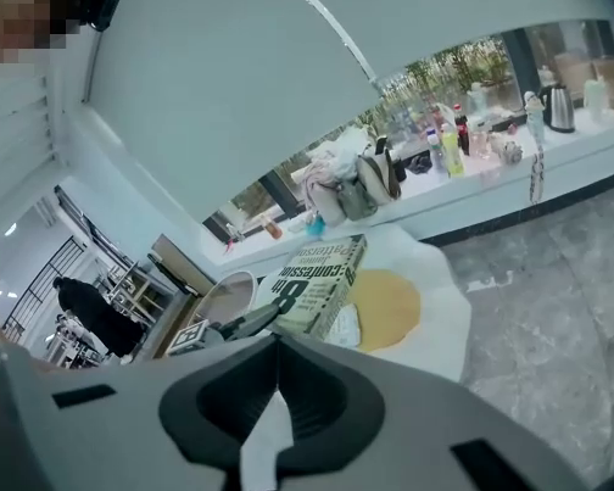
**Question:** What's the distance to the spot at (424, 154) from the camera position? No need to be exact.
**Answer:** 859 mm

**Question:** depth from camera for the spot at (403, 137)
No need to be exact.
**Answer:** 1130 mm

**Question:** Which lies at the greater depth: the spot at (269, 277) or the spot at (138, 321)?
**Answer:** the spot at (138, 321)

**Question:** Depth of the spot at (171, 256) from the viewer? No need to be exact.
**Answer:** 1852 mm

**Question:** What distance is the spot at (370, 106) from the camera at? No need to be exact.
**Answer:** 725 mm

